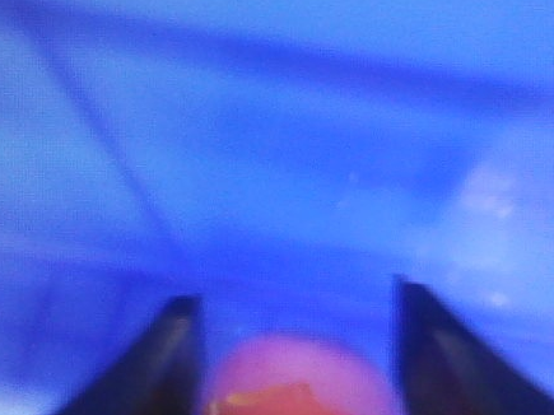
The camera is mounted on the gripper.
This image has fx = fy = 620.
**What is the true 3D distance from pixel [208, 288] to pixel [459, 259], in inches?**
It's about 2.9 in.

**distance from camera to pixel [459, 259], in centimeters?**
18.2 cm, roughly.

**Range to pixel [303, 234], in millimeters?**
It's 184 mm away.

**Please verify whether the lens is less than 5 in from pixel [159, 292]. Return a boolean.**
false

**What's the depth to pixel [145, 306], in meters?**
Roughly 0.187 m from the viewpoint.

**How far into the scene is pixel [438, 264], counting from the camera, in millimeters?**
Close to 183 mm.

